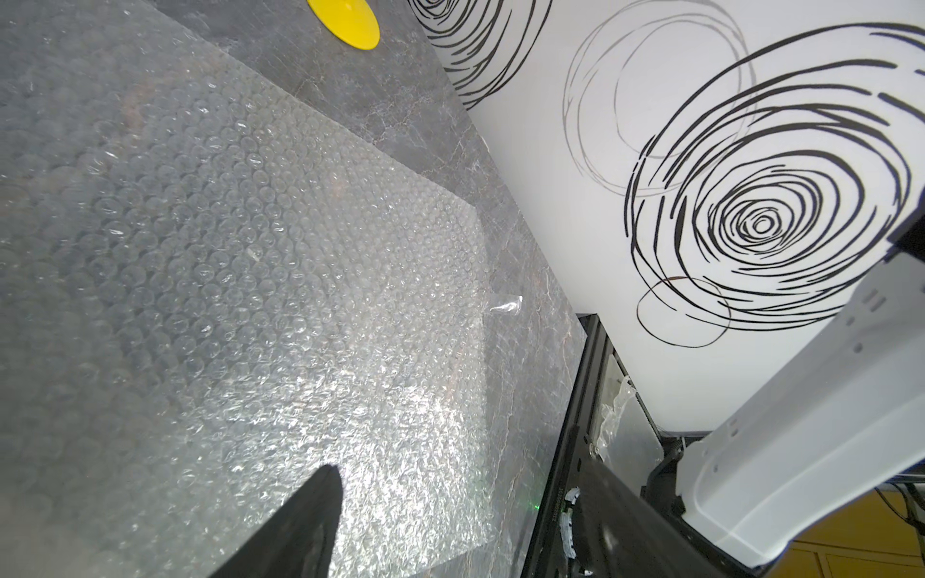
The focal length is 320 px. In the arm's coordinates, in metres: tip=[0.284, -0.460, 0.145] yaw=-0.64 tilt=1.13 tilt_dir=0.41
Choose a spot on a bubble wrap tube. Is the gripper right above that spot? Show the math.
Bubble wrap tube: at (245, 282)
Spot straight below the gripper: (292, 464)
Gap right in the image ~ -0.044 m
Gap up in the image ~ 0.086 m
Image right, in the arm's axes = (cos(yaw), sin(yaw)) = (cos(-0.64), sin(-0.64)) = (0.802, -0.597)
Image up, in the arm's axes = (-sin(yaw), cos(yaw)) = (0.597, 0.802)
Move = gap right * image right + gap up * image up = -0.044 * (0.802, -0.597) + 0.086 * (0.597, 0.802) = (0.016, 0.095) m
Goal = tip + move = (0.284, -0.460) + (0.016, 0.095) = (0.300, -0.365) m
Distance to move = sqrt(0.016**2 + 0.095**2) = 0.096 m
Lined up (within 0.02 m)? 0.096 >= 0.02, so no
